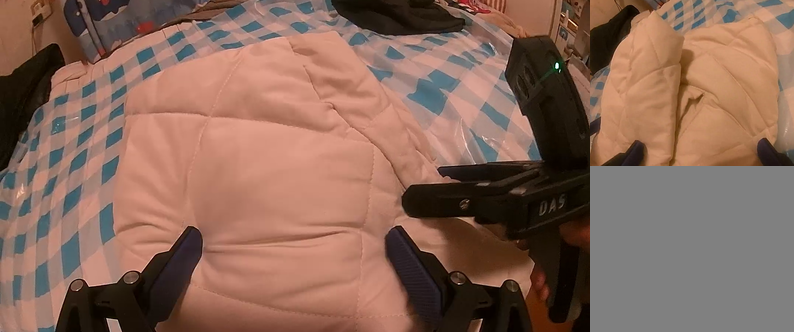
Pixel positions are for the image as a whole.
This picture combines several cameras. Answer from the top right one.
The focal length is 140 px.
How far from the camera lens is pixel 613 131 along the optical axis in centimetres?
11.9

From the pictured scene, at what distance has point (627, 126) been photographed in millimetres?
111

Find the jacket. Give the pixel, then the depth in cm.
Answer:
[722, 91], 11.5 cm

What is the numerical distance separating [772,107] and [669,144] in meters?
0.094

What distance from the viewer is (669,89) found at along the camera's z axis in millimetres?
110

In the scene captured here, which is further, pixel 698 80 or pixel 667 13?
pixel 667 13

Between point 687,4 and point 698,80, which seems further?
point 687,4

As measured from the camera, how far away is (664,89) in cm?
10.9

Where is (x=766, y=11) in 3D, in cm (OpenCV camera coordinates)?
(16.4, -17.3, 25.6)

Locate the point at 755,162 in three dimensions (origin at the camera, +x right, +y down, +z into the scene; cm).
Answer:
(4.9, 6.0, 8.5)

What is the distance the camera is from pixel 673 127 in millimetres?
104

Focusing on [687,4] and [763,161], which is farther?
[687,4]

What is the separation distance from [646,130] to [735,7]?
40.9 centimetres

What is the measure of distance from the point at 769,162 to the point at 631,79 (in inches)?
5.05

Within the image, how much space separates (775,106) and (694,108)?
0.074m

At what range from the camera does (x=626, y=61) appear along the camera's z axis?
14.2 centimetres

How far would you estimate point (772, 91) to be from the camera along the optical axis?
11.1cm

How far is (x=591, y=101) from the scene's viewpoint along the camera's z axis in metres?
0.611
